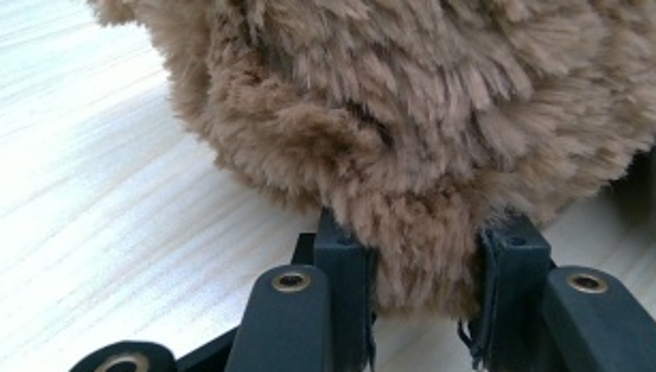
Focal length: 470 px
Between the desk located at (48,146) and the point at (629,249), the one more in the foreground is the point at (629,249).
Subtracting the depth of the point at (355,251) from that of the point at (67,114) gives 0.127m.
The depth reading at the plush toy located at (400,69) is 0.074m.
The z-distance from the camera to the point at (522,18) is 0.069m.
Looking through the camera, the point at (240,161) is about 0.087m away.
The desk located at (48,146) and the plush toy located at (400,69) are 0.169m apart.
